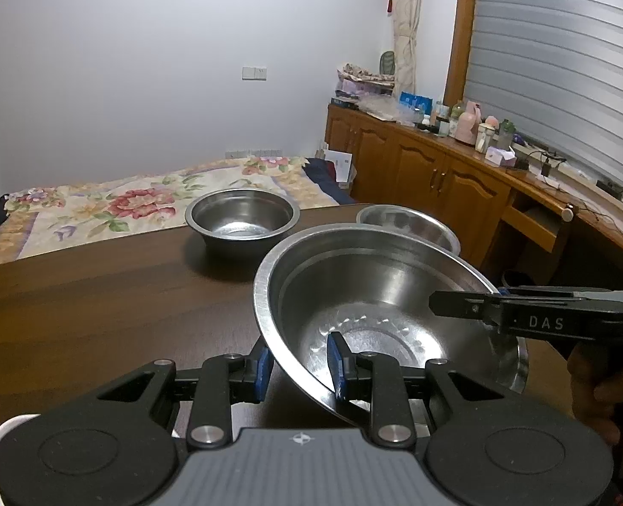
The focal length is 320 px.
shallower of point column 522, row 214 and point column 322, row 83: Point column 522, row 214
distance camera to point column 79, row 101: 1.4 m
depth reading for point column 242, row 173: 1.3 m
distance camera to point column 214, row 187: 1.2 m
spatial distance point column 214, row 187 to point column 79, row 101: 1.3 m
point column 565, row 275 distance from lens: 0.6 m
point column 517, row 61 distance from lens: 1.3 m
